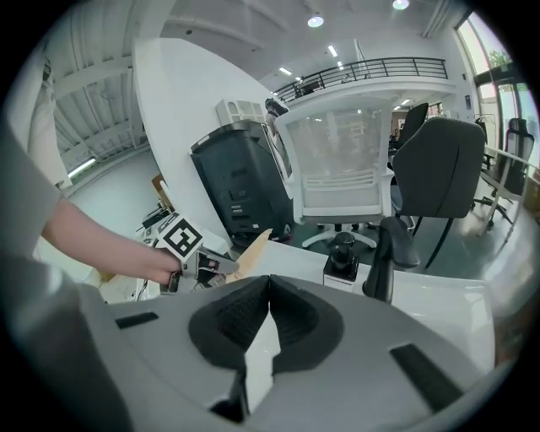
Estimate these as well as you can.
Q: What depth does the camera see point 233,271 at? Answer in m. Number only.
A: 0.279
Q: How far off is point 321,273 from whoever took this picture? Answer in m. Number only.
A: 0.295
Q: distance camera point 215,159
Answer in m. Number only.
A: 0.848
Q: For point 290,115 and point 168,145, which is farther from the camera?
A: point 168,145
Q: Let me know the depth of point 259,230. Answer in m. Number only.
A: 1.054
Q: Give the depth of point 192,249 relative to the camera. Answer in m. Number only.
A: 0.203
